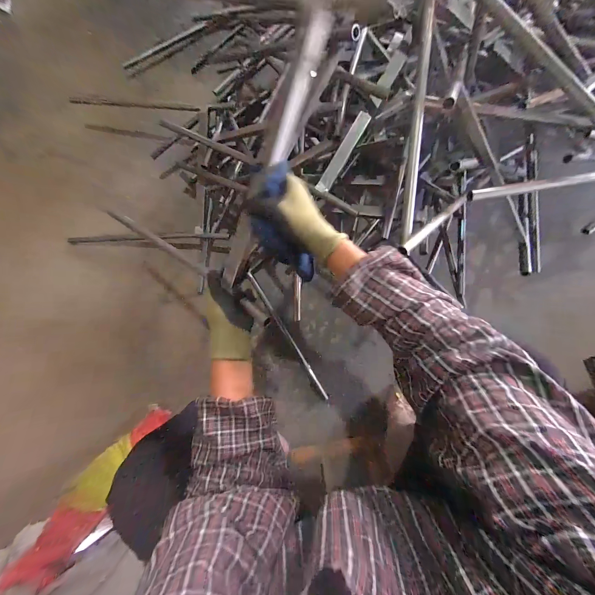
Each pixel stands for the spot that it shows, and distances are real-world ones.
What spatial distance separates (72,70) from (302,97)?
1.708m

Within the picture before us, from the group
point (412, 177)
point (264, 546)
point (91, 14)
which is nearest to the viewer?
point (264, 546)

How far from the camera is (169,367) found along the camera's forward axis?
4.361 ft

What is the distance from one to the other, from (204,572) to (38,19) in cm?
203.6

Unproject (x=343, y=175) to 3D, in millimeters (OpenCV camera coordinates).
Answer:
(120, -317, 666)

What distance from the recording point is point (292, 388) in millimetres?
811

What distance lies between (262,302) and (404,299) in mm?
608

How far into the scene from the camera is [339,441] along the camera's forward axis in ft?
2.496

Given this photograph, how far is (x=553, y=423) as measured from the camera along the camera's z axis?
0.196m

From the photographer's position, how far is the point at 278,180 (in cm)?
34.8

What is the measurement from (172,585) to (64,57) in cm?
200.9

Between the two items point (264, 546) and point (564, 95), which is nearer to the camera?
point (264, 546)

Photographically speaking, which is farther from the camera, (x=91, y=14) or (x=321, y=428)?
(x=91, y=14)

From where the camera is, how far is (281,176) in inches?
13.79

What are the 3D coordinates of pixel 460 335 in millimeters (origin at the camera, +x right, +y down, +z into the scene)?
(179, 42, 281)

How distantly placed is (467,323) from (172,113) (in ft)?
4.999

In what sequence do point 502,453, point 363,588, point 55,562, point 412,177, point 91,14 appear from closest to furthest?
point 363,588 → point 502,453 → point 412,177 → point 55,562 → point 91,14

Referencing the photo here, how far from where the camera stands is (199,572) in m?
0.203

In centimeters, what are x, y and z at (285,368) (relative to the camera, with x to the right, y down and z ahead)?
(-4.0, 23.0, 82.2)

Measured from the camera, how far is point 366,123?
0.550m

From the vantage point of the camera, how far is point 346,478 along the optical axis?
0.719 metres

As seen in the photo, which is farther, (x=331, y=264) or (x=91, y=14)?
(x=91, y=14)

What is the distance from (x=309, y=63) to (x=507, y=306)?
0.912 m
